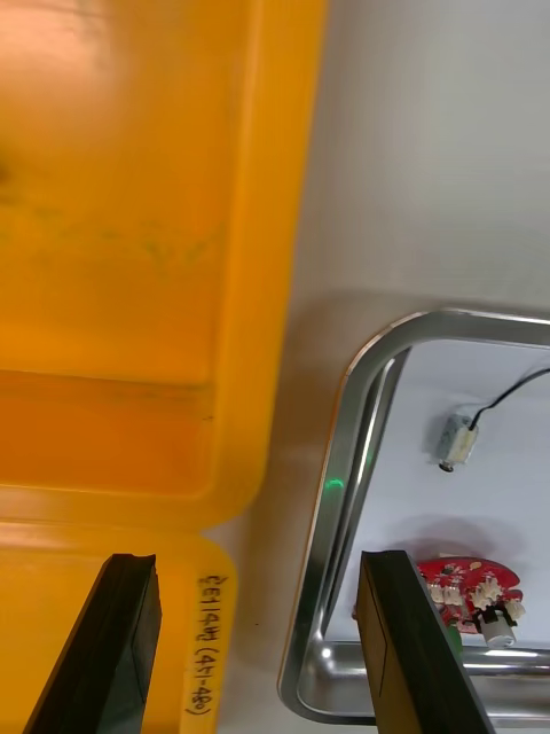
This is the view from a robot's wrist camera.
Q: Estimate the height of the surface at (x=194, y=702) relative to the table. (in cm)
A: 6.9 centimetres
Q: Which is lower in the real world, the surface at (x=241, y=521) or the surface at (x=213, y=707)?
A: the surface at (x=241, y=521)
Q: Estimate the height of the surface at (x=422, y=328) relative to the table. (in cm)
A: 2.9 centimetres
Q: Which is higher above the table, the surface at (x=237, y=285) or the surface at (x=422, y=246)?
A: the surface at (x=237, y=285)
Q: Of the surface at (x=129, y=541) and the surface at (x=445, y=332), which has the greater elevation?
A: the surface at (x=129, y=541)
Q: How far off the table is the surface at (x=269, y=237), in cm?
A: 6.9 centimetres
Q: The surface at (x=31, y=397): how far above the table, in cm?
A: 2.0 centimetres
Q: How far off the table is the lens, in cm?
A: 18.4 centimetres
